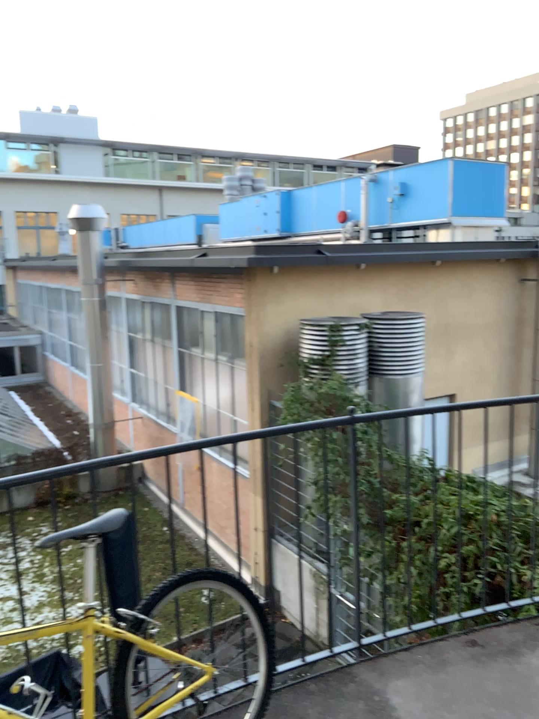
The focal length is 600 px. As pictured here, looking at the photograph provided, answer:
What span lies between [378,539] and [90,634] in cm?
123

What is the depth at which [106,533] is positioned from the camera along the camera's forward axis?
1924 millimetres

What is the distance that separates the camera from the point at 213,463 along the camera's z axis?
2145 mm

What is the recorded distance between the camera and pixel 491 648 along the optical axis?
2.51 metres

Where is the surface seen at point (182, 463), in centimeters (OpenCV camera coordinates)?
(-30, 39, 212)

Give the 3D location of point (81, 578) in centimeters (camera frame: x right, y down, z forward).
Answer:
(-58, 70, 185)

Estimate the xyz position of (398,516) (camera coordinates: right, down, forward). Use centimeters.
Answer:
(55, 69, 252)

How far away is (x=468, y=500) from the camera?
2.63 m

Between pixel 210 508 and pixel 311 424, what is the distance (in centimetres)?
49

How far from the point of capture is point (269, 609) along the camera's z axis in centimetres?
229

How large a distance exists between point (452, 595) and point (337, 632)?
566 millimetres

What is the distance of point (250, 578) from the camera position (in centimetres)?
225

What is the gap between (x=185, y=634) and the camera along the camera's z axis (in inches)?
82.8

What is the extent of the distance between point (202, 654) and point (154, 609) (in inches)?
9.3

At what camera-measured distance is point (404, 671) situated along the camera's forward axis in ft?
7.80

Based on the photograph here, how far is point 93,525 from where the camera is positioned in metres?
1.90
